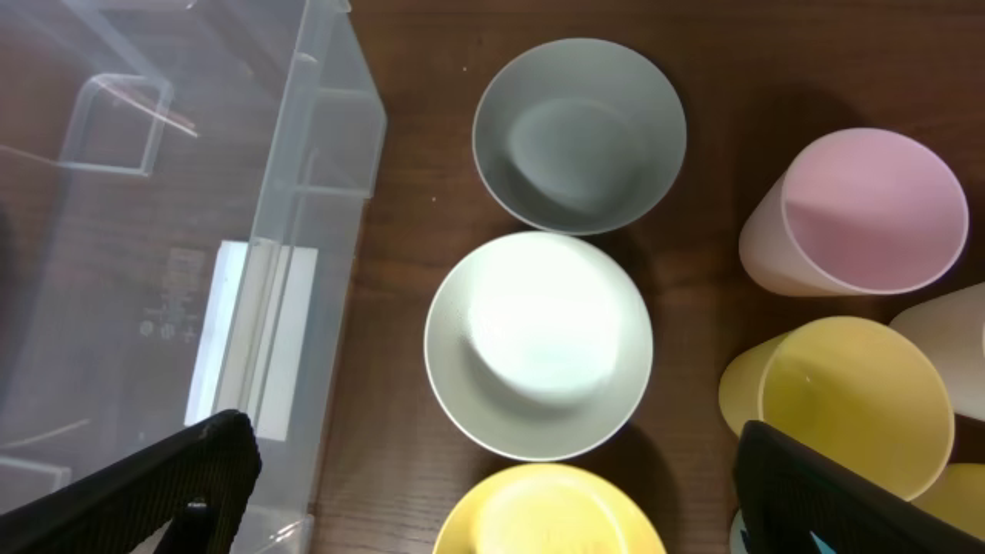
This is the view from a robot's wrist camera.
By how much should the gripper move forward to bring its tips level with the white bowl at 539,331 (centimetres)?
19.1
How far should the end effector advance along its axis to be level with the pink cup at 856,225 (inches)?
7.5
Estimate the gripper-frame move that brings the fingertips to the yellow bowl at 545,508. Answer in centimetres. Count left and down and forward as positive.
-3.2, 16.9, 13.2
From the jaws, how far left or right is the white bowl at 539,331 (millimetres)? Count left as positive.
-30
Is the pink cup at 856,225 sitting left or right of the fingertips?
right
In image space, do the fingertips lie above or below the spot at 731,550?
Above
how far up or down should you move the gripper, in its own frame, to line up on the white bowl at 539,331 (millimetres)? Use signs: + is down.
87
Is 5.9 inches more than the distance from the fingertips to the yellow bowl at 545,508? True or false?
False
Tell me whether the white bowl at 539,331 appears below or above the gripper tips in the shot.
Above
